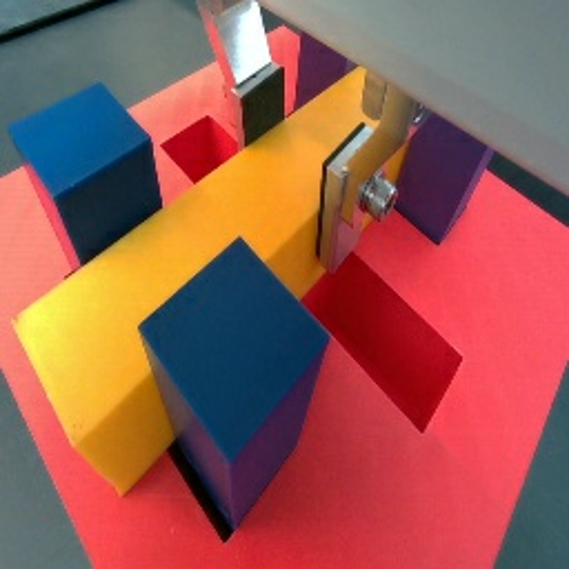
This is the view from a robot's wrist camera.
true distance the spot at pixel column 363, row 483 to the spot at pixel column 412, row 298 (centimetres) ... 7
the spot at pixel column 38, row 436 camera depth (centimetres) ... 11
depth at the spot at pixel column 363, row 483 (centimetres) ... 12
